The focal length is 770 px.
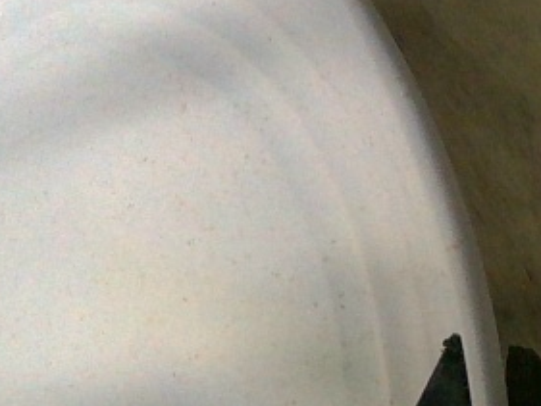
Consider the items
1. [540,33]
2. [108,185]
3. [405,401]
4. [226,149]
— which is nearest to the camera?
[405,401]

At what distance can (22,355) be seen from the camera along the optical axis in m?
0.177

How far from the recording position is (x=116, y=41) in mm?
161

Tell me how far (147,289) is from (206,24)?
0.051 m

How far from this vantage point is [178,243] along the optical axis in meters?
0.145

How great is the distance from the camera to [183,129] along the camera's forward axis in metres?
0.147

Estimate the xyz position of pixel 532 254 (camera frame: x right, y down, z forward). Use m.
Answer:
(0.091, 0.018, 0.257)

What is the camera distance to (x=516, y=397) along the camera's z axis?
83 mm

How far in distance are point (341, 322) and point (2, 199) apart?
0.320ft

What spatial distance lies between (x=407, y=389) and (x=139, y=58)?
3.33 inches

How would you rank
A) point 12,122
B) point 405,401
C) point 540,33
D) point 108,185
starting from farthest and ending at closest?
1. point 540,33
2. point 12,122
3. point 108,185
4. point 405,401

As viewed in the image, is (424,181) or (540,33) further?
(540,33)

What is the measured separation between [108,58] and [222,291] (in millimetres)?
56

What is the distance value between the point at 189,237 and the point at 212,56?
3.3 cm

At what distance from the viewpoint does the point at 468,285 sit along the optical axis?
81 millimetres

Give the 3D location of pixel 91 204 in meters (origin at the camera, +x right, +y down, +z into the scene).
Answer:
(-0.035, 0.000, 0.163)

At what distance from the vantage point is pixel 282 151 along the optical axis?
13.1cm

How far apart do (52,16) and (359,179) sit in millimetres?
90

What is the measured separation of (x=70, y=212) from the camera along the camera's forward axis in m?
0.168

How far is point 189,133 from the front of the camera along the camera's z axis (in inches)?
5.74

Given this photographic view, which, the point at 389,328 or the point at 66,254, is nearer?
the point at 389,328

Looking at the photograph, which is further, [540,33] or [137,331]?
[540,33]

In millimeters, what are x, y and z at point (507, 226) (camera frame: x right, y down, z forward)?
(84, 8, 265)
